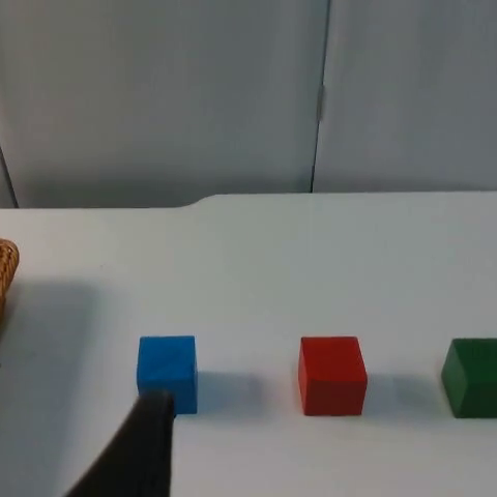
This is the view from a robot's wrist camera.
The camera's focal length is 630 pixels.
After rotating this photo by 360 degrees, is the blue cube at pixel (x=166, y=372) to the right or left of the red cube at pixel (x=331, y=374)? Left
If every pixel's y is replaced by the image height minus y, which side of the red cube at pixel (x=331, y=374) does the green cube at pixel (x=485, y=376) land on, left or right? Right
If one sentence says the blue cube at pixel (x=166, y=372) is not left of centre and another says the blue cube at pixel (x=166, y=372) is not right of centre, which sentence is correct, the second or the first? The second
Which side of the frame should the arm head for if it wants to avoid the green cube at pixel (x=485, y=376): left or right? Left
